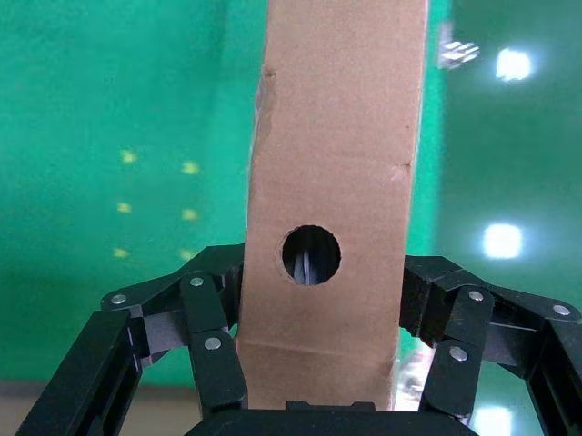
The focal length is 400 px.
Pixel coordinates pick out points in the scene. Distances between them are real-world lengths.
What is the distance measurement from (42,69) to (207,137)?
0.19 metres

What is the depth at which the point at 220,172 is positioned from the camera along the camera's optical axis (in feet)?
1.52

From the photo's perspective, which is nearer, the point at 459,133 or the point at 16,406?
the point at 16,406

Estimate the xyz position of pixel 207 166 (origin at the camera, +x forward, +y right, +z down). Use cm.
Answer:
(46.1, -9.7, -5.9)

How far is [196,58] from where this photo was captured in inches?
18.37

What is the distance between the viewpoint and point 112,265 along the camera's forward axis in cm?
42.9

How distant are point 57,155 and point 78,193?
0.05 meters

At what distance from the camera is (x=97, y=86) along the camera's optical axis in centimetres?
44.1

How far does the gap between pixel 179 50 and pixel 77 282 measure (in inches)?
11.25

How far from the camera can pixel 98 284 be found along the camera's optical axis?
1.390 ft

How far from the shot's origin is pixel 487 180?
1.863 feet

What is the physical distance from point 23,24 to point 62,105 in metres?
0.10

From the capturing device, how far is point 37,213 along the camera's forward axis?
1.369ft

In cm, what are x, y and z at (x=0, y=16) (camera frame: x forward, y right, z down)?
(42.3, -31.3, -21.7)

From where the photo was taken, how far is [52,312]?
16.16 inches
